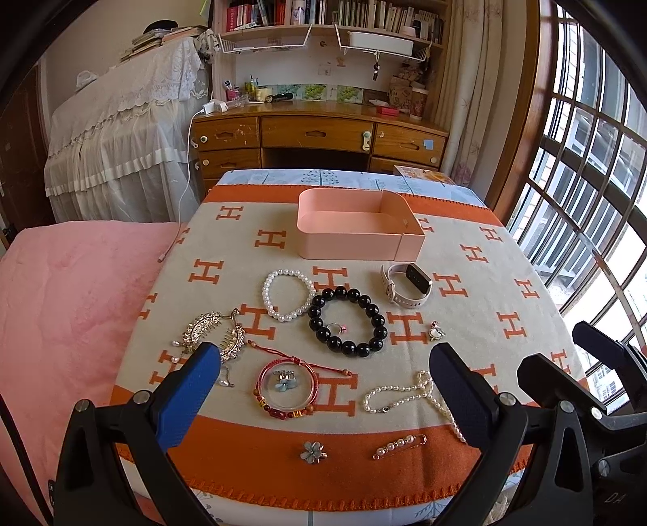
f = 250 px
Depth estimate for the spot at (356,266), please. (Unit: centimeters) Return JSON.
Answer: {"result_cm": 34.2}
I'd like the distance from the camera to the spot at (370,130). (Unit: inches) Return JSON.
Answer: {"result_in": 36.2}
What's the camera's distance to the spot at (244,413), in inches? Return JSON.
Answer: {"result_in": 7.9}
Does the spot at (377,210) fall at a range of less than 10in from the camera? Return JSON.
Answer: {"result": false}
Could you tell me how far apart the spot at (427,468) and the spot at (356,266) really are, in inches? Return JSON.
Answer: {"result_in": 10.5}
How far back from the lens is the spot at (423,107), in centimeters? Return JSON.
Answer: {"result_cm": 96.7}
